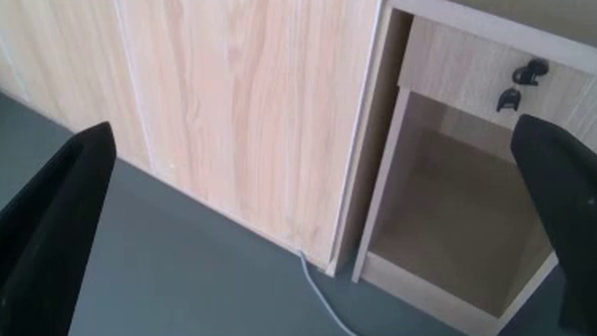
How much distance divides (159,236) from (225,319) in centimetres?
25.7

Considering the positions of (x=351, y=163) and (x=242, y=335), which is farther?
(x=242, y=335)

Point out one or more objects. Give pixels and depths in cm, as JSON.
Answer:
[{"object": "grey floor", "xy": [199, 279], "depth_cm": 113.9}, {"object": "cabinet", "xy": [249, 7], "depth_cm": 71.5}]

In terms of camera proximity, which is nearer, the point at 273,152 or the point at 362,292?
the point at 273,152

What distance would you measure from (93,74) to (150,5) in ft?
1.003

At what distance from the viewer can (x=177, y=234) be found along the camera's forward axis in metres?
1.205

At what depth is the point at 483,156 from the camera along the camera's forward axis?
1.207 m

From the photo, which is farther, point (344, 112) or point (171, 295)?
point (171, 295)

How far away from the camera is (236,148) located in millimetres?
961

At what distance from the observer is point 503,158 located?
1199 mm

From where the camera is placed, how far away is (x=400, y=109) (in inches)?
29.41

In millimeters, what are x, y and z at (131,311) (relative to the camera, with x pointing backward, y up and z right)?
(-1085, -305, -357)

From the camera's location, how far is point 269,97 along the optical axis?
82.3cm

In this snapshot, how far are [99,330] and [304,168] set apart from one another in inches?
22.07

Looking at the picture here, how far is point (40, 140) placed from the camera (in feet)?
4.454

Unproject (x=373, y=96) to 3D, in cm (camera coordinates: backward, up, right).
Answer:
(-72.9, 9.8, 10.1)

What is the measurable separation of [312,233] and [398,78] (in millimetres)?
386

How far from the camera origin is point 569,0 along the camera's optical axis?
1.931 feet
